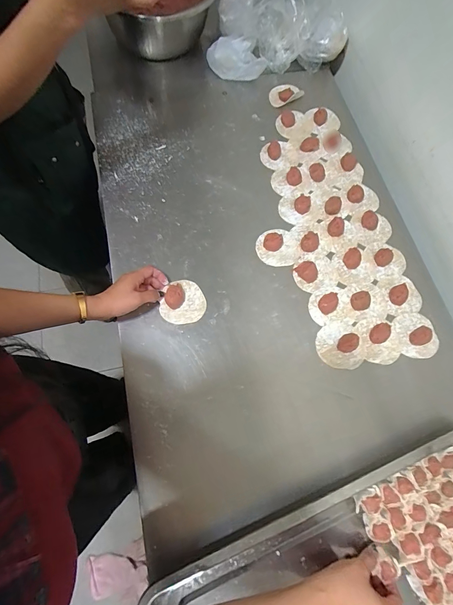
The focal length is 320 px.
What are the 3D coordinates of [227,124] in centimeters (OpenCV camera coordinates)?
(0.0, -40.7, 72.2)

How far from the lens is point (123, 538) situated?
1098mm

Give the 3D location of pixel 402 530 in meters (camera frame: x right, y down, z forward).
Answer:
(0.243, 0.316, 0.477)

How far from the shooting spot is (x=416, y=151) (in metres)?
0.684

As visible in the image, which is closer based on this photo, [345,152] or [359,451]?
[359,451]

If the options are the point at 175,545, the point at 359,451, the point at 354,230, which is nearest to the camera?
the point at 175,545

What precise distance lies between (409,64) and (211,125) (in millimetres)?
441

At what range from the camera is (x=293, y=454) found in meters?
0.533

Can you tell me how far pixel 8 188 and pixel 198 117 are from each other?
0.434m

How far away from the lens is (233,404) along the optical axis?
1.769 ft

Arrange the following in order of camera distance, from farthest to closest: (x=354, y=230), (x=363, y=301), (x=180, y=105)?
(x=180, y=105) → (x=354, y=230) → (x=363, y=301)

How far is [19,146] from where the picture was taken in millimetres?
546

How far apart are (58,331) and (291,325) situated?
2.930 feet

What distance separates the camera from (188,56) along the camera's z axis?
2.533 ft

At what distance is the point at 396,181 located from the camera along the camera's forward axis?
71.0 cm

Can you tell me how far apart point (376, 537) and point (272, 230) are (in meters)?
0.510

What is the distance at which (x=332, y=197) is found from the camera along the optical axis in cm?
66.8

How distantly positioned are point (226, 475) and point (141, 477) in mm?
129

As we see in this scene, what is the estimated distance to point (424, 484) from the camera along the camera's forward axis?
0.500 metres

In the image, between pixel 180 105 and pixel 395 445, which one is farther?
pixel 180 105

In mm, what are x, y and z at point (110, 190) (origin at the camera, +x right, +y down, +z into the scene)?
(-243, -235, 651)

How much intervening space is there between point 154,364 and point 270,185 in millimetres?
437
